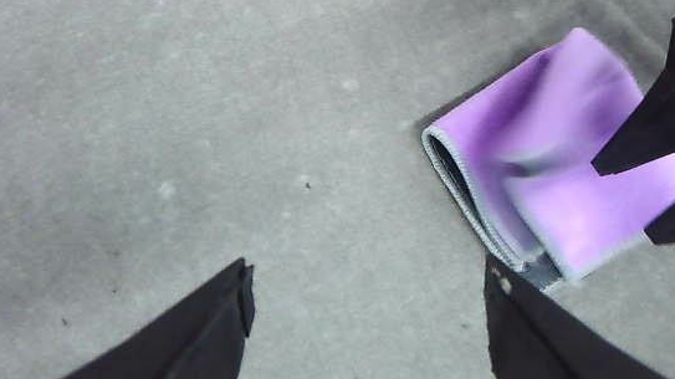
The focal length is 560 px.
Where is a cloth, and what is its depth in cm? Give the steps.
Pixel: (512, 153)
Edge pixels: (504, 76), (616, 252)
Apparent size = √((616 - 504)² + (252 - 76)²) = 209 px
Physical size ≈ 12.8 cm
Depth = focal length · physical size / apparent size = 560 · 12.8 / 209 = 34.3 cm
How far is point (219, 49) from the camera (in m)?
0.36
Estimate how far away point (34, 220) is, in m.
0.32
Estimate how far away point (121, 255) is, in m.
0.32
